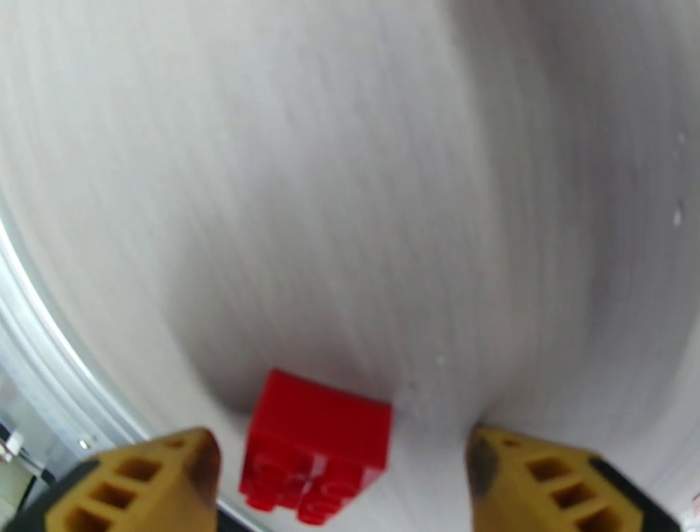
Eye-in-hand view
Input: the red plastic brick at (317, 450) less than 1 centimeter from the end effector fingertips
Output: No
